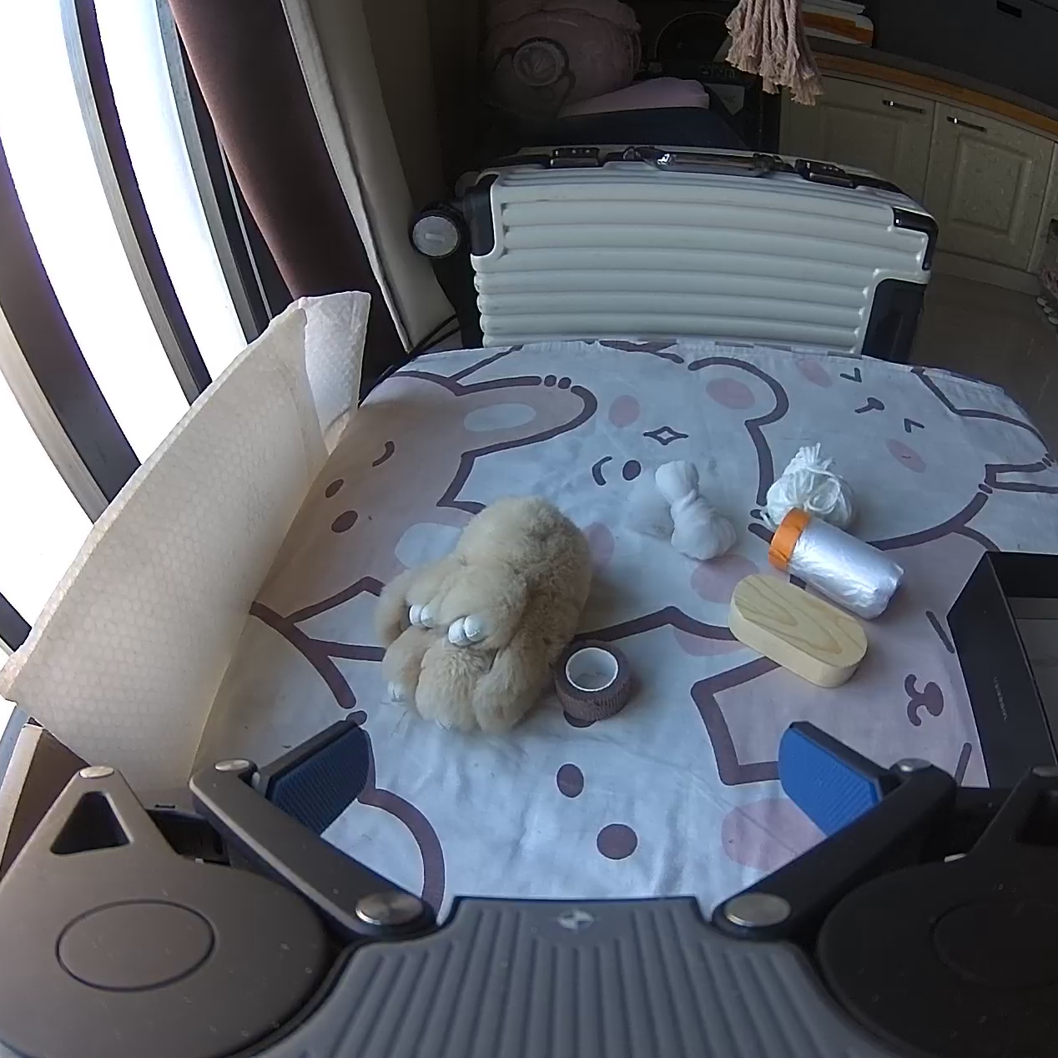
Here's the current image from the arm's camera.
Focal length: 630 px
Q: What's the length of the vector from the brown tape roll at (594, 683) to the stiff white sheet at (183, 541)? Reply in plain English.
A: The actual distance between the brown tape roll and the stiff white sheet is close to 28.5cm.
Q: What's the length of the vector from the beige plush toy at (492, 608) to the wooden oval box at (797, 642)? Reply in plain English.
A: The actual distance between the beige plush toy and the wooden oval box is close to 17.9cm.
Q: What's the length of the vector from the white knotted cloth at (692, 521) to the white ribbed suitcase at (692, 258)? Reply in plain English.
A: The actual distance between the white knotted cloth and the white ribbed suitcase is close to 30.5cm.
Q: What's the length of the vector from the white yarn ball at (813, 491) to the cartoon-print tablecloth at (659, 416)? Reply in plain English.
A: The actual distance between the white yarn ball and the cartoon-print tablecloth is close to 18.0cm.
Q: The brown tape roll: how wide? Reply in plain English.
A: The estimated width of the brown tape roll is 4.4cm.
Q: I need the width of the beige plush toy. Reply in plain English.
A: The real-world width of the beige plush toy is close to 9.9cm.
Q: What's the end-to-end length of the beige plush toy? Reply in plain English.
A: Measured along its longest side, the beige plush toy is about 14.5cm.
